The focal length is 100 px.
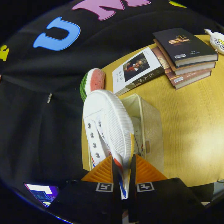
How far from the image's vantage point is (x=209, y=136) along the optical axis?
0.202 meters

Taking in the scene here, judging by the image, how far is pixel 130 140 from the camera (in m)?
0.121

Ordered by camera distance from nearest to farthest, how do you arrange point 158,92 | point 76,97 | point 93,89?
point 158,92 → point 93,89 → point 76,97

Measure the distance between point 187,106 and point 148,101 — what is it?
0.165 meters

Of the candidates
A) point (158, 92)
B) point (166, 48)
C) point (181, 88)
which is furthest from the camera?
point (158, 92)

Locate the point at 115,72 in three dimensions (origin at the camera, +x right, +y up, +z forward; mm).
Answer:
(13, 268, 560)

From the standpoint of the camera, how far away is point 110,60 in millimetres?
756

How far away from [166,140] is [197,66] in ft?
1.073

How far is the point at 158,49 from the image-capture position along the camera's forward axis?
374 millimetres

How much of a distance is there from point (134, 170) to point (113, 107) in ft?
0.293

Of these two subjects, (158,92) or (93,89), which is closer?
(158,92)

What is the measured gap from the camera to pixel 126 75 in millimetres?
458

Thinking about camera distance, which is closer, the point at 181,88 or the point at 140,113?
the point at 140,113

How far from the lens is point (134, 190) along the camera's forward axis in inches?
2.21

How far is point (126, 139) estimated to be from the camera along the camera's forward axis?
119 millimetres

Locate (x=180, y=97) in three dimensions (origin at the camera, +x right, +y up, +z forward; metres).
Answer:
(0.247, 0.067, 0.310)

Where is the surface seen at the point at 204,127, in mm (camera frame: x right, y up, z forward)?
(294, -54, 224)

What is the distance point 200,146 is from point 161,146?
14.0 centimetres

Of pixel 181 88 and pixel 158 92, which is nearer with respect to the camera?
pixel 181 88

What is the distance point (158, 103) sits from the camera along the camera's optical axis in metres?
0.373

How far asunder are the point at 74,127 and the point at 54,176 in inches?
26.98

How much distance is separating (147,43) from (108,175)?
861mm

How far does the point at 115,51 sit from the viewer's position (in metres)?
0.664
